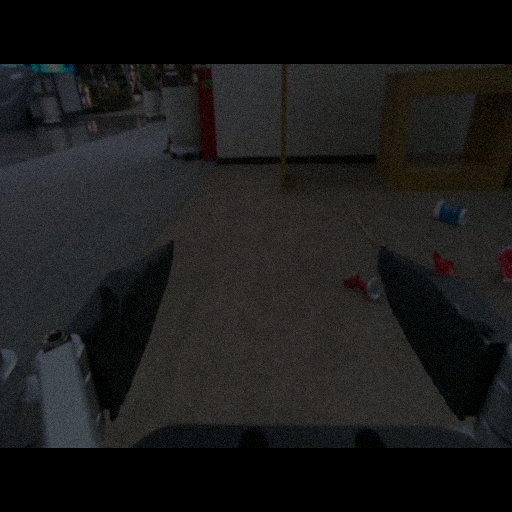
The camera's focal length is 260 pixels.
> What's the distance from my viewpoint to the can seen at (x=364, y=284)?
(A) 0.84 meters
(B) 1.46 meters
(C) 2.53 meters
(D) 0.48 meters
A
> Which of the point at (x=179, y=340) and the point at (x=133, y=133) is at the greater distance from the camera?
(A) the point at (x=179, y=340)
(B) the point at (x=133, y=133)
B
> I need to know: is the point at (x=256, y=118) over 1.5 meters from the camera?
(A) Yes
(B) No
A
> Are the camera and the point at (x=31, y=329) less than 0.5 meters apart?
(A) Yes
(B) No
B
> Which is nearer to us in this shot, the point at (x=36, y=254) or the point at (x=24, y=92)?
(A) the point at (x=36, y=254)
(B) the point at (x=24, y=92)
A
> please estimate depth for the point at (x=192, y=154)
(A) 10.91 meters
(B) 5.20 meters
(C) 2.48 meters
C
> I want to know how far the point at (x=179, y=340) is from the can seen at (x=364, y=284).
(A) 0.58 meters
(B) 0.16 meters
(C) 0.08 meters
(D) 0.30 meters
A
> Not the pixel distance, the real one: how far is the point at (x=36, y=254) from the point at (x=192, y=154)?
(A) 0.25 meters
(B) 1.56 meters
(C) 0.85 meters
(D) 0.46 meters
B
